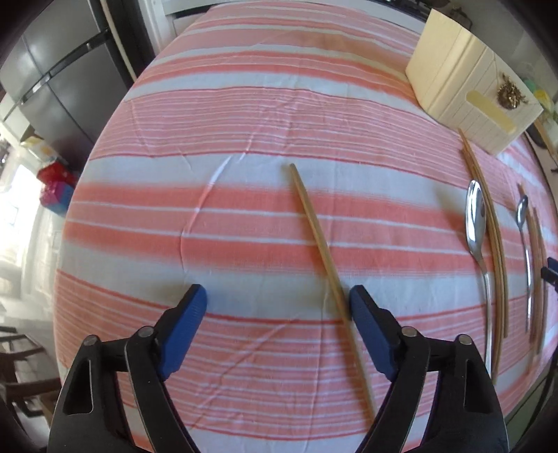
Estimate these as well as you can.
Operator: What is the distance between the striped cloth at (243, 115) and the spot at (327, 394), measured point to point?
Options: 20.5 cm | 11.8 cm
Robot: 20.5 cm
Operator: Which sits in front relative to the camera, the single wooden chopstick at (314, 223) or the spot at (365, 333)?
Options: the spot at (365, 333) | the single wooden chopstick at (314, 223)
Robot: the spot at (365, 333)
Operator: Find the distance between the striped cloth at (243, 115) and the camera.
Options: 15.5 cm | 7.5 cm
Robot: 15.5 cm
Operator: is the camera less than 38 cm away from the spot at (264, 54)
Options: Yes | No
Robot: Yes
